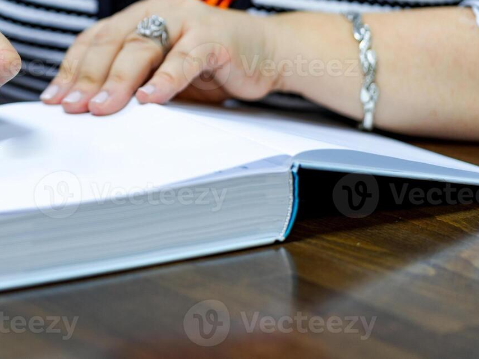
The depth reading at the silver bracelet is 62.7 cm.
